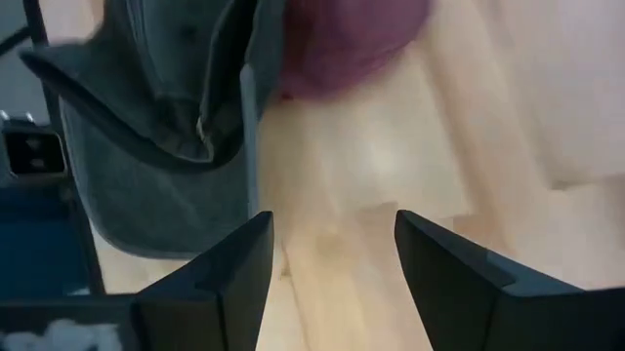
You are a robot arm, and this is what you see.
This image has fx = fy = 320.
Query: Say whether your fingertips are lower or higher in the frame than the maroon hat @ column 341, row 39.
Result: lower
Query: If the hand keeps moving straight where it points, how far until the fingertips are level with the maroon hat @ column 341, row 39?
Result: 0.134 m
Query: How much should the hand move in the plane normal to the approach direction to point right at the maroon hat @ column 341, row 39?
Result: right: 0.008 m and up: 0.068 m
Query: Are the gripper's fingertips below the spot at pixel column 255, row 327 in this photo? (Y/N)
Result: N
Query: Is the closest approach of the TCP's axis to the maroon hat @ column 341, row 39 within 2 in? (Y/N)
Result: N
